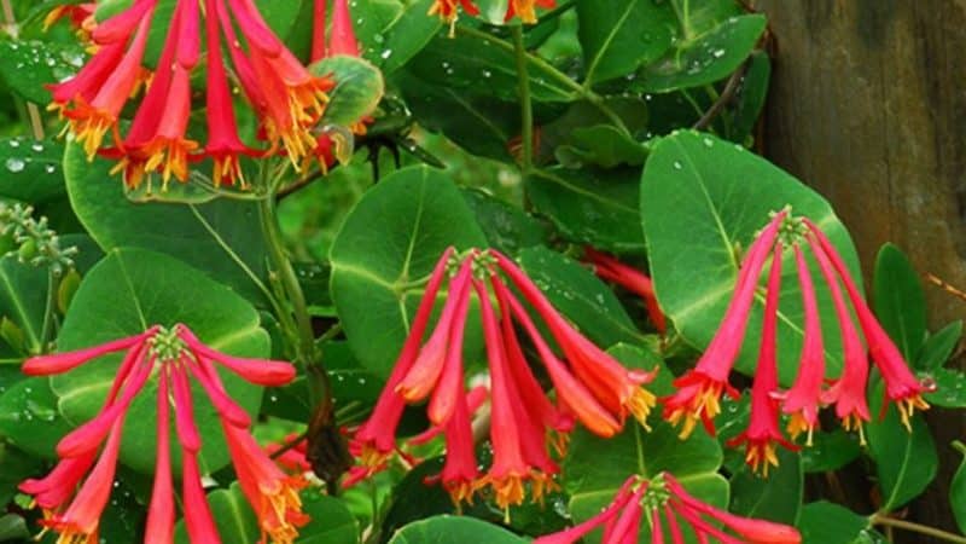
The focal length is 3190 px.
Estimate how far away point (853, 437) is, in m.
0.687
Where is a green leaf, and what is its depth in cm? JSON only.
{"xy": [720, 231], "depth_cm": 61.9}
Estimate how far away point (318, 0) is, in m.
0.614
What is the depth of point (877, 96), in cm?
68.5
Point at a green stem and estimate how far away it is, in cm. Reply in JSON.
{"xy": [297, 305], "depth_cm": 62.2}
